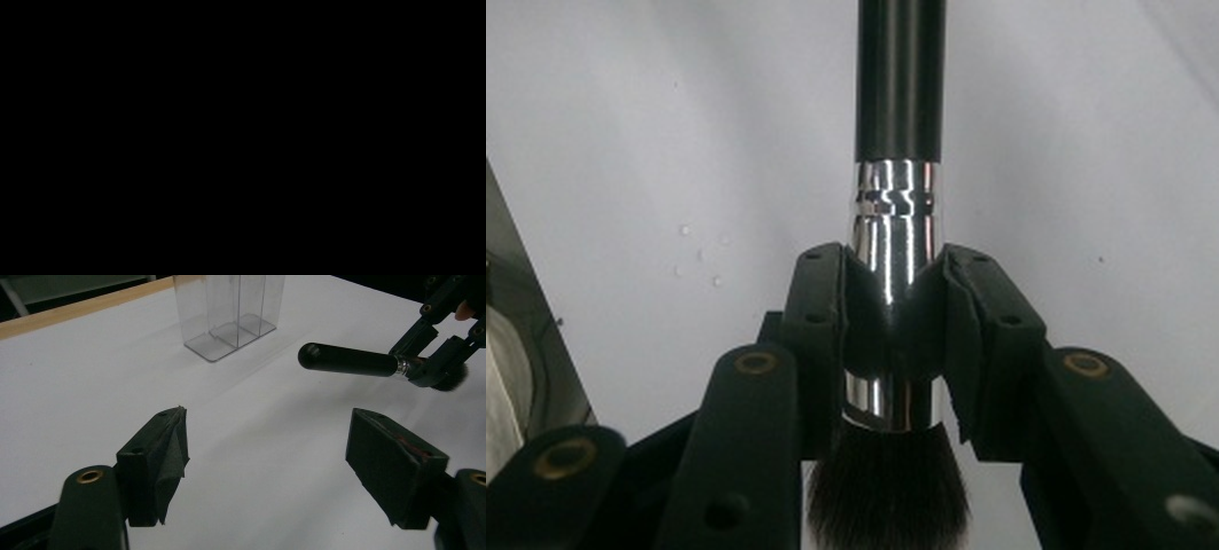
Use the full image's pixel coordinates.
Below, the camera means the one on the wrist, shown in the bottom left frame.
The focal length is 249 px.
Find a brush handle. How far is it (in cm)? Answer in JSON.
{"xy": [348, 361], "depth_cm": 16.0}
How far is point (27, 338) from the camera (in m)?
0.31
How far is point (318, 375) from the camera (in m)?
0.29
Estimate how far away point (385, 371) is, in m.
0.18
